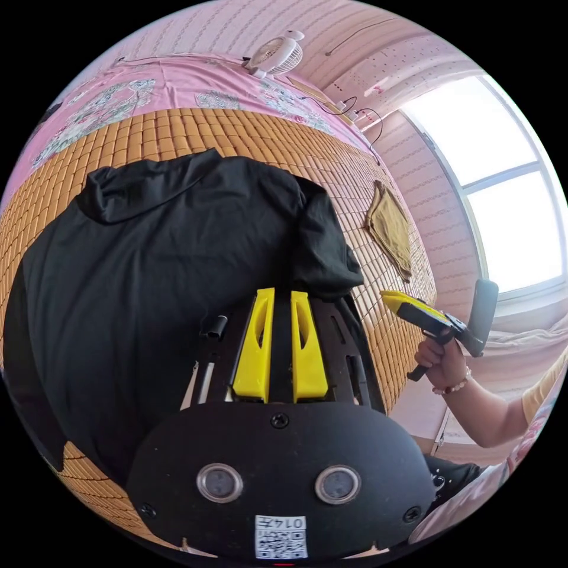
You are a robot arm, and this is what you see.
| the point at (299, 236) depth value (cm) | 20.5 |
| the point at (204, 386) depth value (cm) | 5.9 |
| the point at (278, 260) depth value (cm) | 20.1 |
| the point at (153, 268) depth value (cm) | 12.7 |
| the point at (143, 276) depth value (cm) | 12.0 |
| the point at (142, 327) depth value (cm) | 11.3 |
